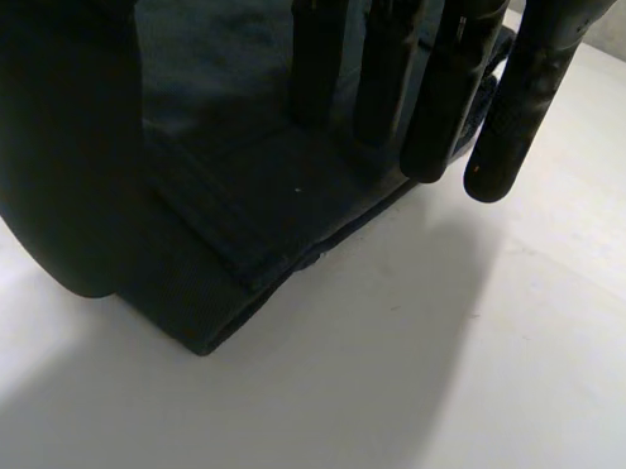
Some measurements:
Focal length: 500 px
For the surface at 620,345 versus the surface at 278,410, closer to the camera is the surface at 278,410.
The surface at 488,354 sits 11 in from the camera.
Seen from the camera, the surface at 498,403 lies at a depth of 11 in.
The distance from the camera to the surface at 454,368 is 11 in.
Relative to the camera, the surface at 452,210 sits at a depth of 14 in.
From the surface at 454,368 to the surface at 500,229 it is 5 in.
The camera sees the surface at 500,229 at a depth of 14 in.
